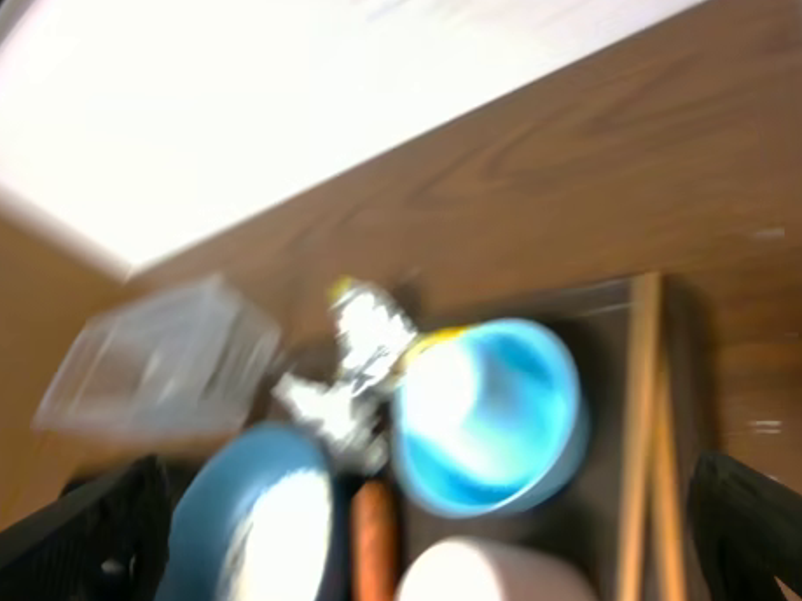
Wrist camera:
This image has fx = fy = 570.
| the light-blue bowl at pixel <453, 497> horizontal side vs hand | Right. |
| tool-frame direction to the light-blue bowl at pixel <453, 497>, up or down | Down. |
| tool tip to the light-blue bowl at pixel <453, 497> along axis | 174 millimetres. |
